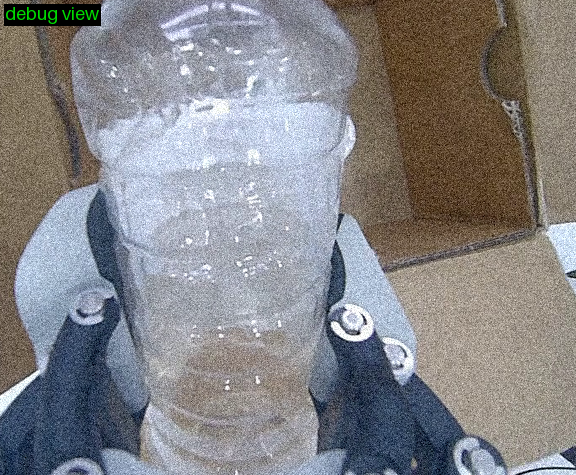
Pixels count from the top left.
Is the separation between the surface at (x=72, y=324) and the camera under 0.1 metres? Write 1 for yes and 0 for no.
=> 1
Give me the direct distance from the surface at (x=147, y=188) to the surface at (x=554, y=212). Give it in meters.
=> Roughly 0.296 metres.
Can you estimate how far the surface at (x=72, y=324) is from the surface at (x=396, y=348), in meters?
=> 0.070 metres or so.
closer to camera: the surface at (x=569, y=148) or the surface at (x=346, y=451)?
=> The surface at (x=346, y=451) is closer.
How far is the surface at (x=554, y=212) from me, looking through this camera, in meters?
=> 0.290 metres, roughly.
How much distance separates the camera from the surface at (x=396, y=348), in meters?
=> Estimated at 0.093 metres.
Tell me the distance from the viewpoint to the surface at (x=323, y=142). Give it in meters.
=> Maybe 0.087 metres.
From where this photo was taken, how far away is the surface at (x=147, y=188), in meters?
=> It's roughly 0.080 metres from the lens.
